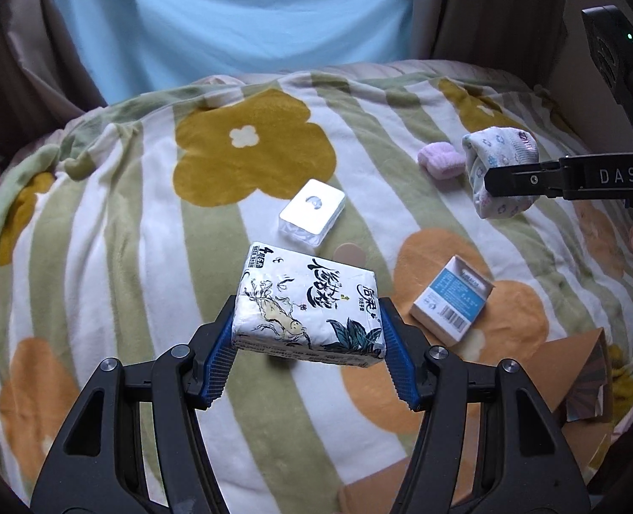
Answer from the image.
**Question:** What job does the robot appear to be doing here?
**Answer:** Picking up small household items

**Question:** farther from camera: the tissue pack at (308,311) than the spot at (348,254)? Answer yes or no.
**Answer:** No.

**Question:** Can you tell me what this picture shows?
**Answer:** A black gripper with blue pads holds a white tissue pack over a striped, flower-patterned blanket scattered with small items, while another gripper at the right holds a rolled-up patterned cloth item.

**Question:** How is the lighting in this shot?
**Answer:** The scene is rather dim toward the edges, with softer, brighter light around the middle.

